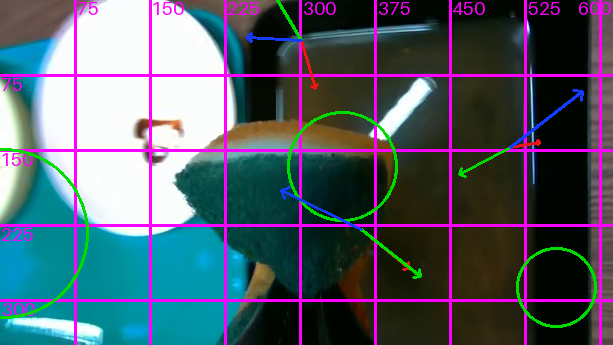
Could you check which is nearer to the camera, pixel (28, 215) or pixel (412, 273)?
pixel (412, 273)
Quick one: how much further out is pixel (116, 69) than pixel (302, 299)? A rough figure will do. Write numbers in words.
nineteen centimetres
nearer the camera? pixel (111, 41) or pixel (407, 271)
pixel (407, 271)
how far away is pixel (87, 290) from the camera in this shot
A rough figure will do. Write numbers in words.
twenty-eight centimetres
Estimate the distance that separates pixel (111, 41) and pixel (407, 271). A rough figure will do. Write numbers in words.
twenty-nine centimetres
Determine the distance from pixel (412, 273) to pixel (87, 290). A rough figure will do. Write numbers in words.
twenty-eight centimetres
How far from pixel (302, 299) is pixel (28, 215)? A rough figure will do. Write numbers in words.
thirty-five centimetres
